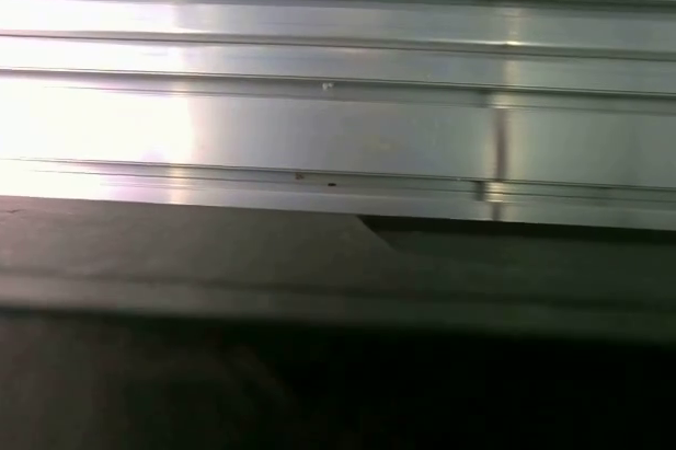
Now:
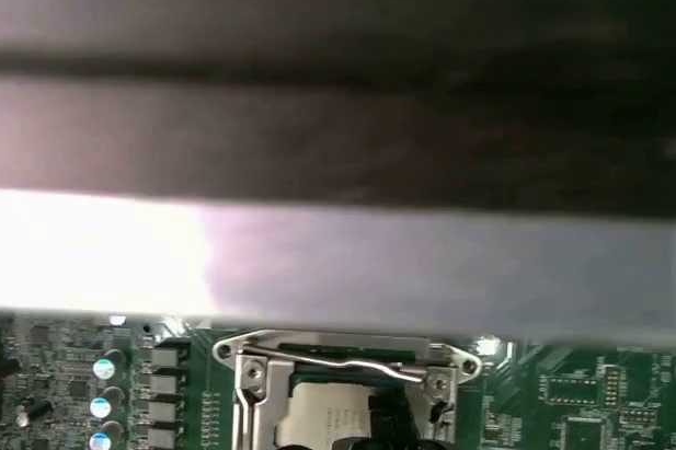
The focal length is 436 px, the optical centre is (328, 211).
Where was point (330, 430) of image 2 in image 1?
out of view
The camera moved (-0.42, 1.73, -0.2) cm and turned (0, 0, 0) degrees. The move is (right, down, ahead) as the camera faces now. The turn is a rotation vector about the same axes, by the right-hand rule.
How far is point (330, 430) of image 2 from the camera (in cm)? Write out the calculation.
In image 1: out of view, so can't triangulate
Depth ≈ 15.8 cm
